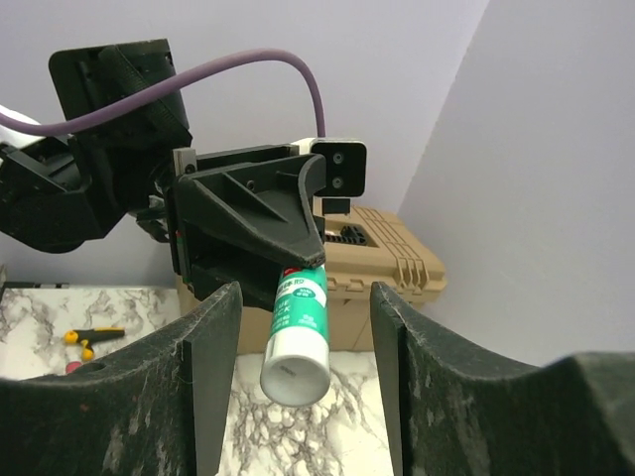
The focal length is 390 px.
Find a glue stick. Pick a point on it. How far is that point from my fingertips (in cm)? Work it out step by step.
Where the fingertips would meet: at (305, 291), depth ≈ 14.9 cm
Glue stick: at (296, 328), depth ≈ 11.4 cm
Forward = object depth − fingertip depth = 11.4 − 14.9 = -3.5 cm
Right of the fingertips ≈ -0.1 cm
Down from the fingertips ≈ 0.6 cm
Total distance = √(forward² + right² + down²) = √((-3.5)² + (-0.1)² + 0.6²) = 3.6 cm
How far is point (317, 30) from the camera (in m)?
0.638
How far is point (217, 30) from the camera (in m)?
0.582
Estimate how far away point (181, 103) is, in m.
0.259
